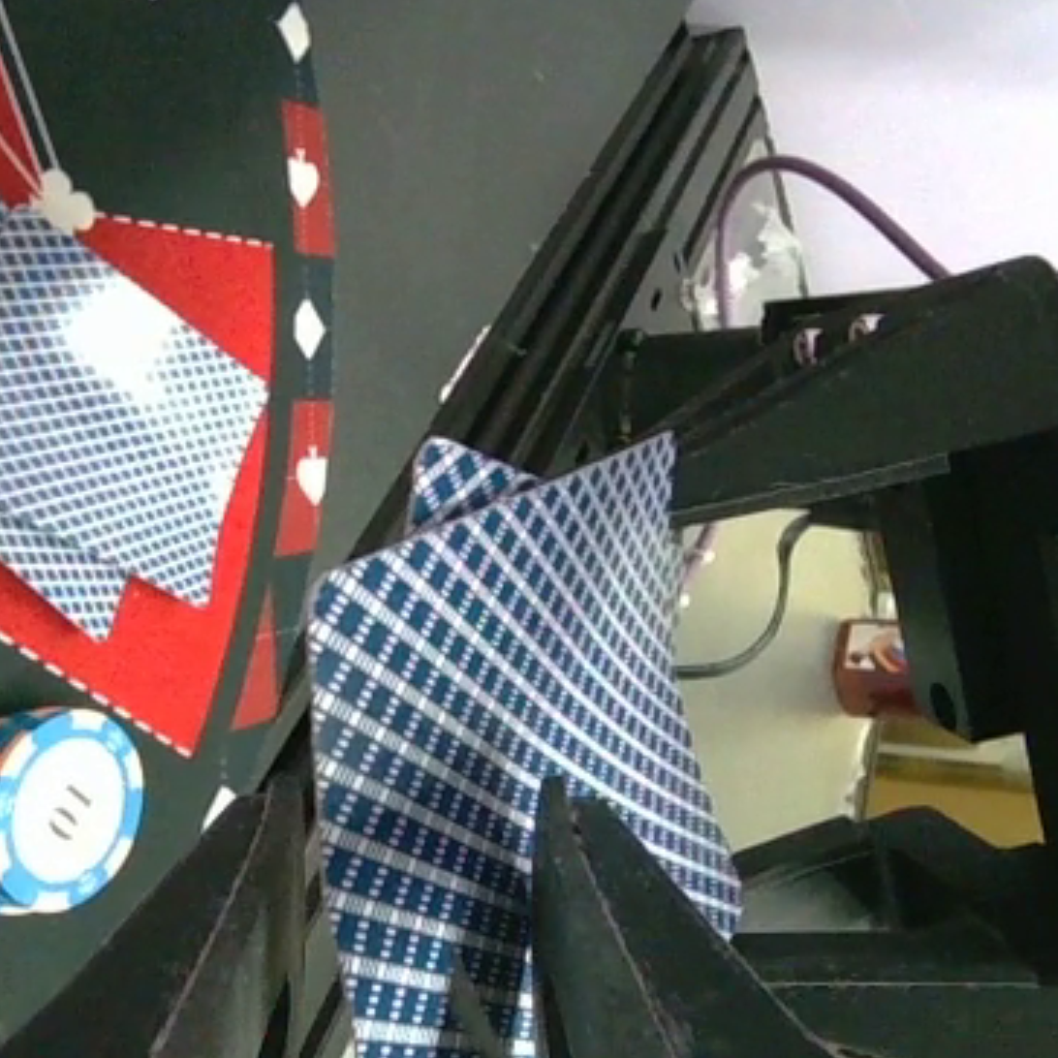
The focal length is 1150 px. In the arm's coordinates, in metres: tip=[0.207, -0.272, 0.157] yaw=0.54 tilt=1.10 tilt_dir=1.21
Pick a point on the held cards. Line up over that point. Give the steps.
Held cards: pixel (498, 713)
Spot straight below the gripper: (421, 852)
Gap right in the picture ≈ 0.009 m
Gap up in the picture ≈ 0.011 m
Picture right, in the arm's axes = (cos(yaw), sin(yaw)) = (cos(0.54), sin(0.54)) = (0.858, 0.514)
Picture up, in the arm's axes = (-sin(yaw), cos(yaw)) = (-0.514, 0.858)
Move = gap right × picture right + gap up × picture up = 0.009 × (0.858, 0.514) + 0.011 × (-0.514, 0.858) = (0.002, 0.014) m
Goal = tip + move = (0.207, -0.272) + (0.002, 0.014) = (0.209, -0.258) m
Length of the move = √(0.002² + 0.014²) = 0.014 m
Lined up before moving (within 0.02 m)? 0.014 < 0.02, so yes
